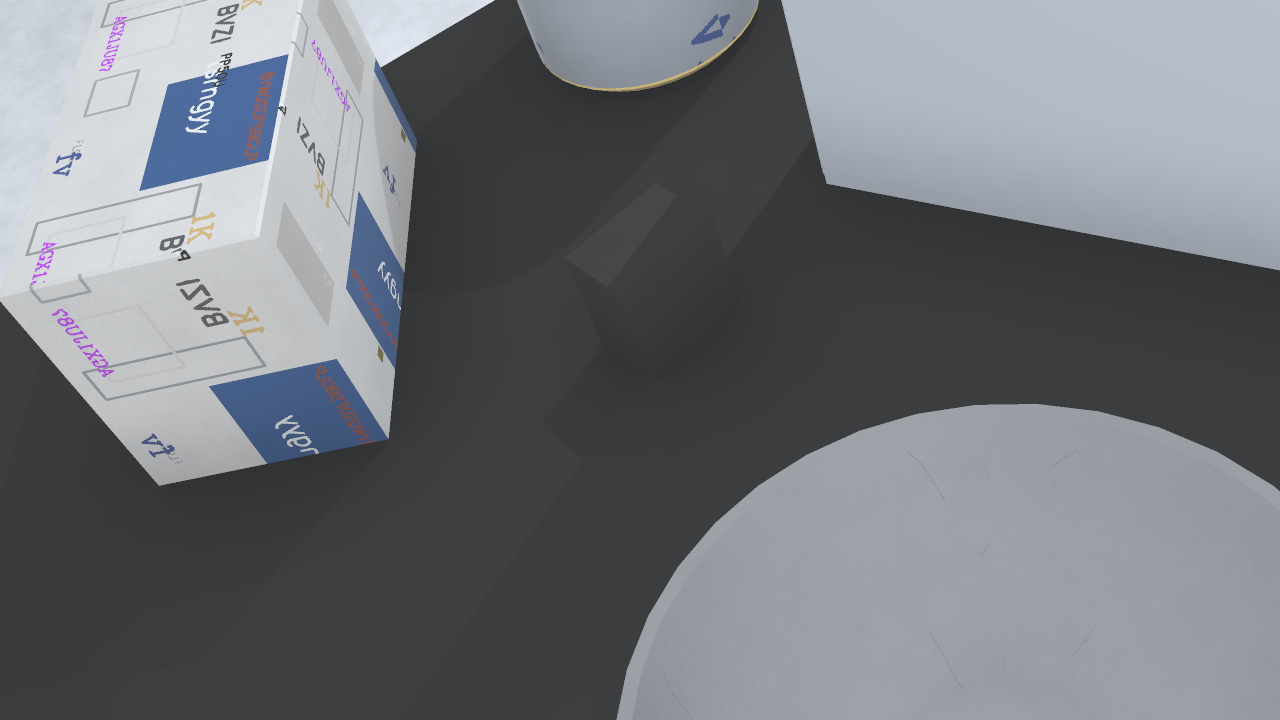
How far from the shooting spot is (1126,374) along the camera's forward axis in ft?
1.161

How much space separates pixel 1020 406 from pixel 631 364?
0.121 metres

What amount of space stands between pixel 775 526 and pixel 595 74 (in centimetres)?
20.0

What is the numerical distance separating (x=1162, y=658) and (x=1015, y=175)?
0.439ft

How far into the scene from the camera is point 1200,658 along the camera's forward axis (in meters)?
0.293

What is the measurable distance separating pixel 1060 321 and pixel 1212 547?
0.091 metres

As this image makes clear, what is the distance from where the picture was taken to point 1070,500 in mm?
307

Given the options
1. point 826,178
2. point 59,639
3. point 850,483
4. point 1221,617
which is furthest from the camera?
point 826,178

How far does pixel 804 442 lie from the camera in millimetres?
366

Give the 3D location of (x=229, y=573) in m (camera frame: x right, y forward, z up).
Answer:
(-0.105, 0.388, -0.054)

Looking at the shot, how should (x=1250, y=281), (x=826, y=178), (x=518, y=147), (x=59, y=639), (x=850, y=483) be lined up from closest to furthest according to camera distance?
1. (x=850, y=483)
2. (x=1250, y=281)
3. (x=59, y=639)
4. (x=826, y=178)
5. (x=518, y=147)

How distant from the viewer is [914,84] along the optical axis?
375 mm

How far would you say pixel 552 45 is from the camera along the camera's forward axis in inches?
18.28

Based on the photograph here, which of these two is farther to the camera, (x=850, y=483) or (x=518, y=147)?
(x=518, y=147)

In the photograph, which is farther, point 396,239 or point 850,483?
point 396,239

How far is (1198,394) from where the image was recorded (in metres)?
0.345

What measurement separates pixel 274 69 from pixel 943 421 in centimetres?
19.4

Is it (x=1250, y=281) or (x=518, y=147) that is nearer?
(x=1250, y=281)

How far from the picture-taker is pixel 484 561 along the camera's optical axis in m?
0.369

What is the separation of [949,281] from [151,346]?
199 mm

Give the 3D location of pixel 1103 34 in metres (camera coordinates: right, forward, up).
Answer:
(0.102, 0.334, 0.071)

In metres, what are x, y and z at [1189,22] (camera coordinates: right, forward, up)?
(0.115, 0.320, 0.071)

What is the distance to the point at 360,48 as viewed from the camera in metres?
0.445
